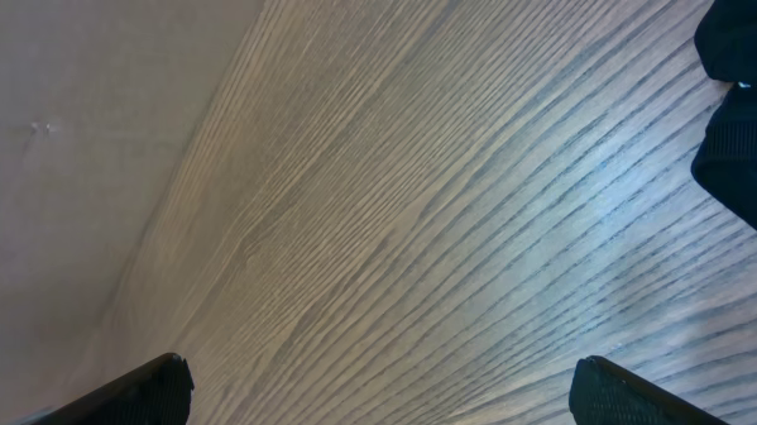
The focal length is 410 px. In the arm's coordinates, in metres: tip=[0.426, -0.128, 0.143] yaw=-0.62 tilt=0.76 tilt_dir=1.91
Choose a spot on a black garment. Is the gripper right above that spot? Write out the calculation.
Black garment: pixel (742, 36)
Where the gripper would land: (560, 287)
Offset right in the picture ≈ 0.070 m
Offset up in the picture ≈ 0.107 m
Picture right, in the arm's axes = (cos(yaw), sin(yaw)) = (cos(-0.62), sin(-0.62)) = (0.814, -0.581)
Picture up, in the arm's axes = (-sin(yaw), cos(yaw)) = (0.581, 0.814)
Move = offset right × picture right + offset up × picture up = 0.070 × (0.814, -0.581) + 0.107 × (0.581, 0.814) = (0.119, 0.046) m
New position = tip + move = (0.426, -0.128) + (0.119, 0.046) = (0.545, -0.082) m
Length of the move = √(0.119² + 0.046²) = 0.128 m
Lined up (within 0.02 m)? 0.128 ≥ 0.02, so no
